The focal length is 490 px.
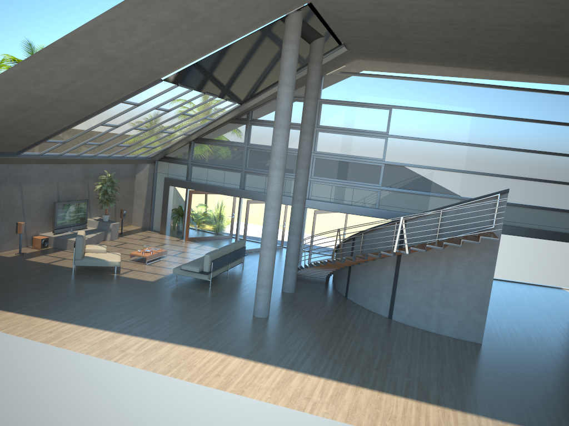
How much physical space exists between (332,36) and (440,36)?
9.06 ft

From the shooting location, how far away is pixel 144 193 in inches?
802

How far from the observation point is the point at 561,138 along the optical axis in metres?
15.8

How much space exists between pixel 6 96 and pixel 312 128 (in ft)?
23.4

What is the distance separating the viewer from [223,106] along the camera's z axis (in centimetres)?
1583

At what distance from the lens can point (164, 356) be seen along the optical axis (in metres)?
8.95

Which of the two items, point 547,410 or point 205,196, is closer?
point 547,410

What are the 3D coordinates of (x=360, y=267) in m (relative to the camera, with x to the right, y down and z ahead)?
(2.06, 1.48, 13.31)

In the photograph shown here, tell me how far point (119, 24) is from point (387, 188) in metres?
10.7

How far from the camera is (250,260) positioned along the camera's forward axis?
16.9 meters

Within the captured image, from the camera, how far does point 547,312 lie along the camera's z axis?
48.3 feet

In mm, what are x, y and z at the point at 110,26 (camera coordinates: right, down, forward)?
(-2968, -3196, 8422)

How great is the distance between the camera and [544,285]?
1816 centimetres

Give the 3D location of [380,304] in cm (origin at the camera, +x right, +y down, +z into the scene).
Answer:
(247, 235, 1268)

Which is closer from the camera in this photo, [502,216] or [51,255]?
[502,216]

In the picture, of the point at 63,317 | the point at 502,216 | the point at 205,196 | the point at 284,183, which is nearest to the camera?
the point at 63,317

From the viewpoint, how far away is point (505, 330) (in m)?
12.6

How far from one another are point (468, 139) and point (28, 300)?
533 inches

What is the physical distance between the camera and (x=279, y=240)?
19.3 meters

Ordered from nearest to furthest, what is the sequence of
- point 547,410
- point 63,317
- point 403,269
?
point 547,410, point 63,317, point 403,269

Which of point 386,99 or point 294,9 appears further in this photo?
point 386,99

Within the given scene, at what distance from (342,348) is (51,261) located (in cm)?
890

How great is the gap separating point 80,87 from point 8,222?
6.33m
